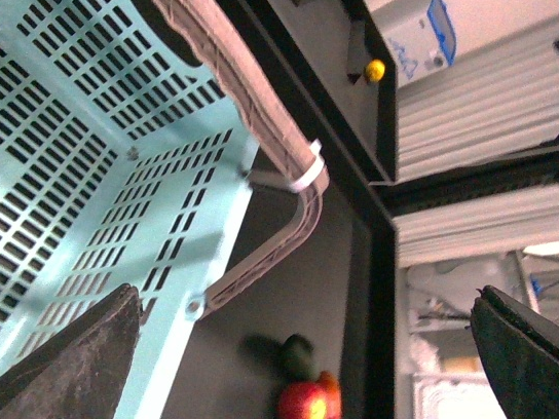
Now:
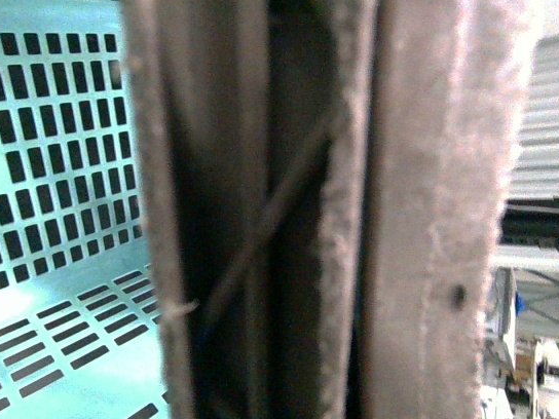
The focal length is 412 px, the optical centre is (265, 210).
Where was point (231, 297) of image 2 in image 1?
moved
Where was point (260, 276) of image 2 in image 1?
moved
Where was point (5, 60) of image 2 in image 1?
out of view
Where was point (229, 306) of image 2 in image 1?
moved
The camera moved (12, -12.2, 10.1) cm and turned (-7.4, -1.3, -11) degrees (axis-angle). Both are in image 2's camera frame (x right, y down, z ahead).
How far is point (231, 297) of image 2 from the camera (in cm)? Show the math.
Match in image 1: it moved, so can't triangulate
Depth by eye ≈ 5.5 cm
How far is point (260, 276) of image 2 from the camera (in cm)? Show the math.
Match in image 1: it moved, so can't triangulate
Depth by eye ≈ 5.3 cm
